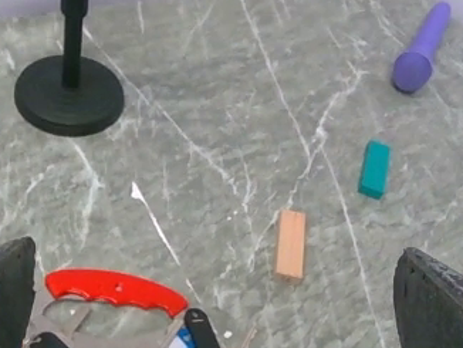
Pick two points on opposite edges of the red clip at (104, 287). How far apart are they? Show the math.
Real size ≈ 11.8 cm
Edge pixels: (45, 278), (187, 301)
Apparent size = √((187 − 45)² + (301 − 278)²) = 144 px
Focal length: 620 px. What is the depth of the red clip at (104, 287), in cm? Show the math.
Depth = focal length × real size ÷ apparent size = 620 × 11.8 ÷ 144 = 50.8 cm
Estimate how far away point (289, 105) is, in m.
0.72
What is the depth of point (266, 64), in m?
0.76
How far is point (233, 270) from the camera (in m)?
0.56
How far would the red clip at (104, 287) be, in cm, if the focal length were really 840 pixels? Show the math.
Depth = focal length × real size ÷ apparent size = 840 × 11.8 ÷ 144 = 68.8 cm
